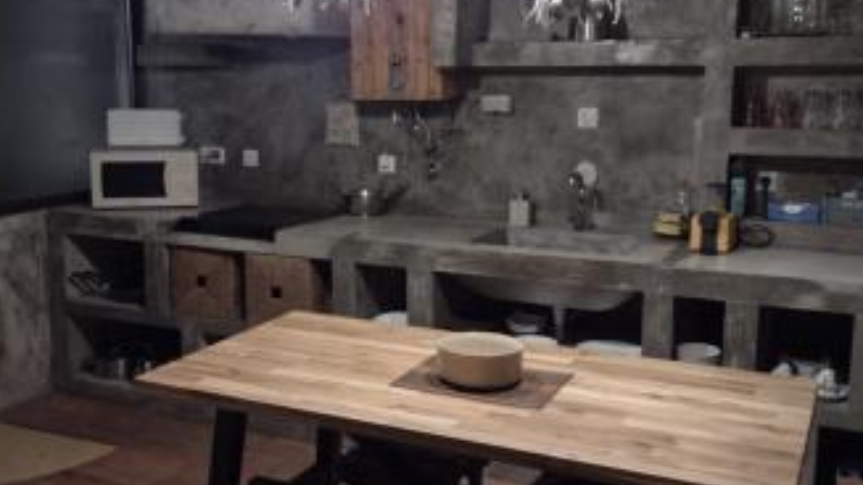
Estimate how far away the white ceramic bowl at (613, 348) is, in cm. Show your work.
Endpoints: (576, 345), (642, 350)
Physical size: about 25.4 cm
Apparent size = sqrt((642 - 576)^2 + (350 - 345)^2) = 66 px
Focal length: about 1000 px
Depth = focal length * physical size / apparent size = 1000 * 25.4 / 66 = 384.8 cm
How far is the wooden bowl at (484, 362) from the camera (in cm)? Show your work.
Endpoints: (434, 362), (524, 362)
Physical size: about 22.3 cm
Apparent size = 524 - 434 = 90 px
Depth = focal length * physical size / apparent size = 1000 * 22.3 / 90 = 247.8 cm
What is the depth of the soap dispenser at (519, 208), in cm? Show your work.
Endpoints: (520, 191), (520, 229)
Physical size: about 16.6 cm
Apparent size = 229 - 191 = 38 px
Depth = focal length * physical size / apparent size = 1000 * 16.6 / 38 = 436.8 cm
